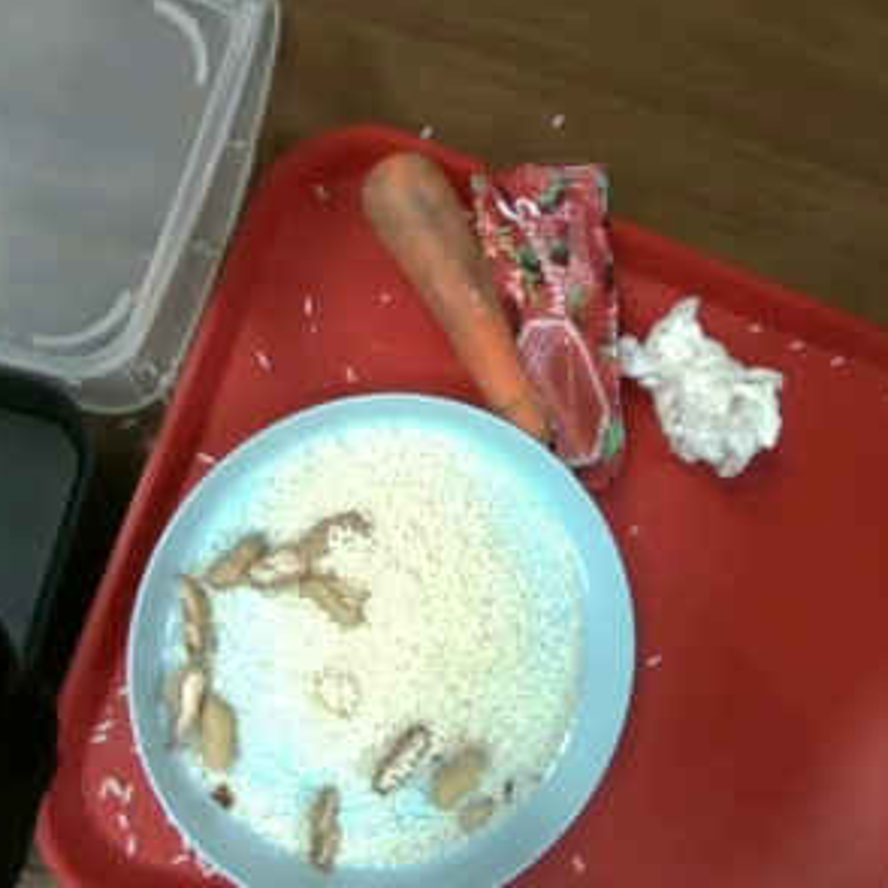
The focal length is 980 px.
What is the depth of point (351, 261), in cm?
39.3
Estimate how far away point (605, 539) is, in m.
0.384
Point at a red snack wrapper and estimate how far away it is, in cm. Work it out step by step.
Location: (539, 203)
Opposite edges: (538, 167), (561, 456)
Size in the image = √((561 − 538)² + (456 − 167)²) = 290 px
Actual size ≈ 11.8 cm
Distance = focal length × actual size ÷ size in the image = 980 × 11.8 ÷ 290 = 39.9 cm
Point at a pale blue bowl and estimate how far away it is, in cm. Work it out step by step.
Location: (521, 838)
Opposite edges: (131, 641), (632, 641)
Size in the image = 632 − 131 = 501 px
Actual size ≈ 18.5 cm
Distance = focal length × actual size ÷ size in the image = 980 × 18.5 ÷ 501 = 36.2 cm
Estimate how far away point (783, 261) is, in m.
0.455
